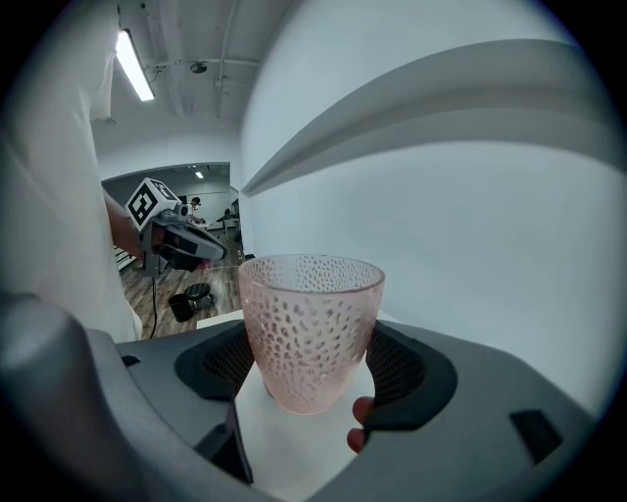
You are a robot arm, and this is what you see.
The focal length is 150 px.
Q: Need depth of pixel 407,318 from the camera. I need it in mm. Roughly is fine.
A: 436
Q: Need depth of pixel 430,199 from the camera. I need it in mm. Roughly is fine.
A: 342
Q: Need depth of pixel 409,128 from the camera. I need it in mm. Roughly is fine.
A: 337
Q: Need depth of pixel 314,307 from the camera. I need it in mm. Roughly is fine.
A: 50
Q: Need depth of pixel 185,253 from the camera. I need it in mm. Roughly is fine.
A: 202
